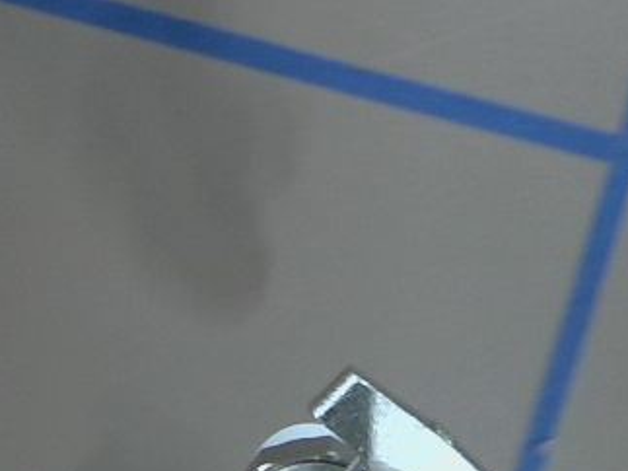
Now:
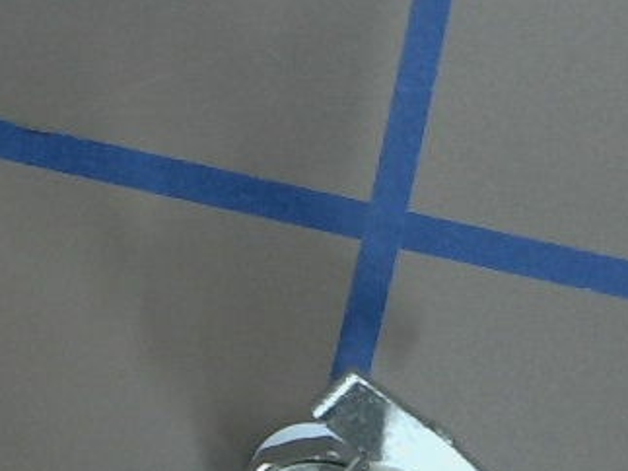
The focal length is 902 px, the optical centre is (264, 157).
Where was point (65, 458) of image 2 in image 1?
[298, 345]
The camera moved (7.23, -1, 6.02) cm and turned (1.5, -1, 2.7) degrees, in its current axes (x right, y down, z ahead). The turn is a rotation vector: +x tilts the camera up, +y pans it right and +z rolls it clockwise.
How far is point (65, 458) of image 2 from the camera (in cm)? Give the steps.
Match in image 1: (298, 345)
Lens distortion: small
Corrected for the turn = (298, 345) rotated by (-1.5, 1, -2.7) degrees = (323, 368)
Disparity in x = 323 - 65 = 258 px
Pixels from centre = 323 - 264 = 59 px
Depth = (focal length * move right - pixels from centre * move ahead) / disparity = (902 * 7.23 - 59 * 6.02) / 258 = (6521.46 - 355.18) / 258 = 6166.28 / 258 = 23.9 cm
